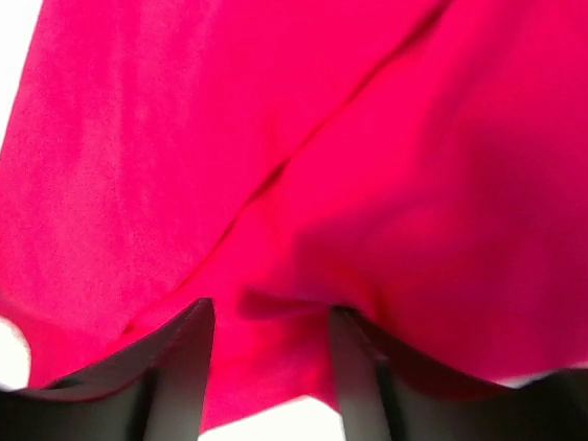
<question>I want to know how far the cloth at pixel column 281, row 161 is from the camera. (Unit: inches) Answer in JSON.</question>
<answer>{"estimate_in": 5.4}</answer>
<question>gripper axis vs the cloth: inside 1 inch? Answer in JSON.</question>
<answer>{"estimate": false}</answer>
